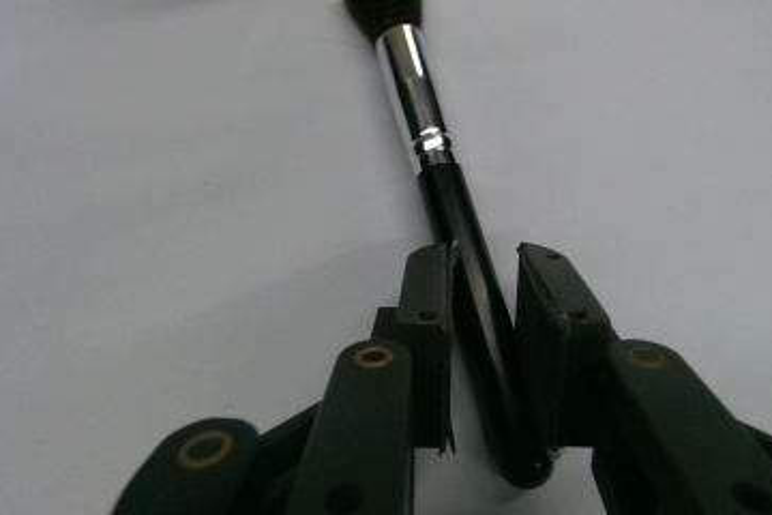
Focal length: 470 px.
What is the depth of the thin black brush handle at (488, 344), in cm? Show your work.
Physical size ≈ 6.5 cm
Edge pixels: (437, 166), (529, 486)
Size in pixels = sqrt((529 - 437)^2 + (486 - 166)^2) = 333 px
Depth = focal length * physical size / size in pixels = 470 * 6.5 / 333 = 9.2 cm
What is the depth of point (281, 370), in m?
0.101
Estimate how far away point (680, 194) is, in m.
0.125
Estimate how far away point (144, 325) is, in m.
0.103
